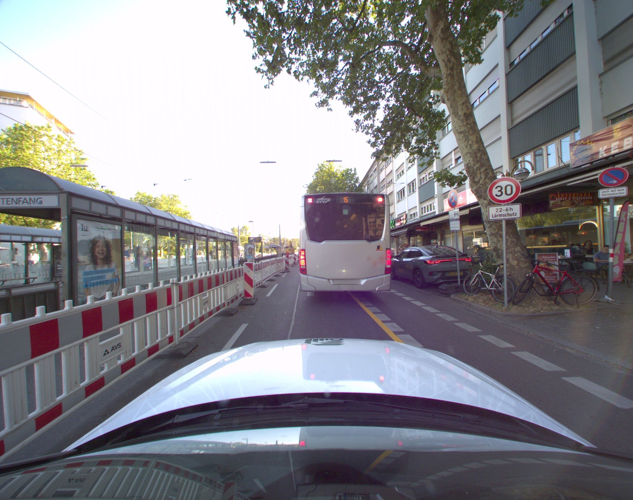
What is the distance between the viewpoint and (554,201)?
8463 mm

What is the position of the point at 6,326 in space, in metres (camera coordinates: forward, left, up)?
(3.57, 4.74, -1.15)

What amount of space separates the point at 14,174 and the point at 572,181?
46.2ft

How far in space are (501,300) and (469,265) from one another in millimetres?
2019

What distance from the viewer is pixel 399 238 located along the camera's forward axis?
97.4 feet

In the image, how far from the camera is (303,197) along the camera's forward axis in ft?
21.3

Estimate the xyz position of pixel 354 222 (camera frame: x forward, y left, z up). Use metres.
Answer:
(6.39, -0.90, 0.70)

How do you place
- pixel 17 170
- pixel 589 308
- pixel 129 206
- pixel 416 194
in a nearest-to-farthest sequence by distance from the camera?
pixel 17 170
pixel 589 308
pixel 129 206
pixel 416 194

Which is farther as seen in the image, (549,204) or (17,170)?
(549,204)

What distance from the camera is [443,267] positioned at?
8224mm

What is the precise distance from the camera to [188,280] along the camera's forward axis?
13.2 feet

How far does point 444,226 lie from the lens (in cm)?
1899

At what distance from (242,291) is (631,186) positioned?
12799 mm

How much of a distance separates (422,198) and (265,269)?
1742cm

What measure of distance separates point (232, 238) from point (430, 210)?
16675 millimetres

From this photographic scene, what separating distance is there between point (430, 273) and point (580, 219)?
462 inches

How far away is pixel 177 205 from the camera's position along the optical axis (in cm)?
6795

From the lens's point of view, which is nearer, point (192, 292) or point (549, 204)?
point (192, 292)

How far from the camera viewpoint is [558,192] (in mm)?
9596

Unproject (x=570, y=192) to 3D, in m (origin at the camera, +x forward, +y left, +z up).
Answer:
(9.44, -9.95, 2.20)

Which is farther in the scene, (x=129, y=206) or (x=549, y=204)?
(x=549, y=204)

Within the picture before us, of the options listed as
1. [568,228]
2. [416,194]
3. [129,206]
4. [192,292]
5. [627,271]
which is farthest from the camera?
[416,194]

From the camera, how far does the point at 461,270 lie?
8215mm
